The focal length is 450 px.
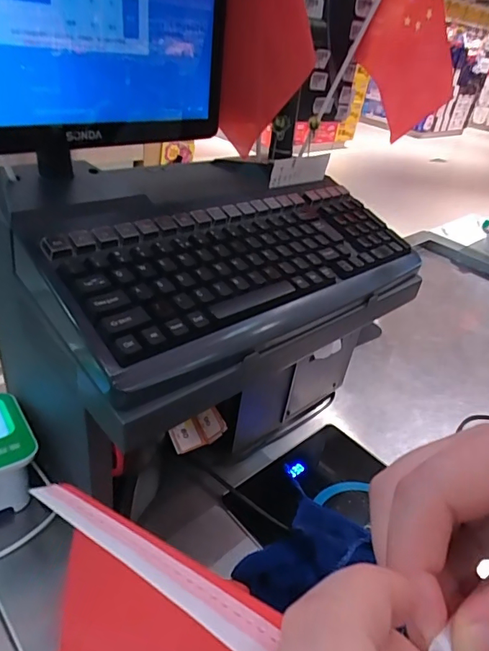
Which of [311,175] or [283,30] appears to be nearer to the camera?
[283,30]

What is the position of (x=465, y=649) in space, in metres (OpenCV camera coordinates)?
(0.058, 0.085, 0.119)

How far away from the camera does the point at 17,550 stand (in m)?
0.43

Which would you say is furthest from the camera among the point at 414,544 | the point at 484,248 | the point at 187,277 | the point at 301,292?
the point at 484,248

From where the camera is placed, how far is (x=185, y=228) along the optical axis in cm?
39.9

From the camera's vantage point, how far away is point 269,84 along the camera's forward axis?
44.7 cm

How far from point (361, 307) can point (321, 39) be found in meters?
0.32

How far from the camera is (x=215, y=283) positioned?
362 mm

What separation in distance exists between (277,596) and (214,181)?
41.9 cm

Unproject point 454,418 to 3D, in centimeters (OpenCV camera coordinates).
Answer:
(30.7, 13.5, 66.3)

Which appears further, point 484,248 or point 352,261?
point 484,248

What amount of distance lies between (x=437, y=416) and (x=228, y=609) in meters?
0.62

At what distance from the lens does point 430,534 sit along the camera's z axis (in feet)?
0.42

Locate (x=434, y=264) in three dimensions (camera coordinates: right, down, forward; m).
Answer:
(0.461, -0.149, 1.105)

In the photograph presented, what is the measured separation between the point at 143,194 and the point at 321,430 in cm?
37.7

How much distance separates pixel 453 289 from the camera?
41.26 inches

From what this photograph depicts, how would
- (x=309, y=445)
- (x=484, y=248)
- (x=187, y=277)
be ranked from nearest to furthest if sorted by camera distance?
(x=187, y=277) < (x=309, y=445) < (x=484, y=248)

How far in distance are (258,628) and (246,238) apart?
0.34 meters

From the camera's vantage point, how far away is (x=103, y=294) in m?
0.32

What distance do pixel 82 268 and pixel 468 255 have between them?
42.22 inches

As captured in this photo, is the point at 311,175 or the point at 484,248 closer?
the point at 311,175

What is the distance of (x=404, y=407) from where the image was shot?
2.214ft

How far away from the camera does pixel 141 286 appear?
33.1 cm
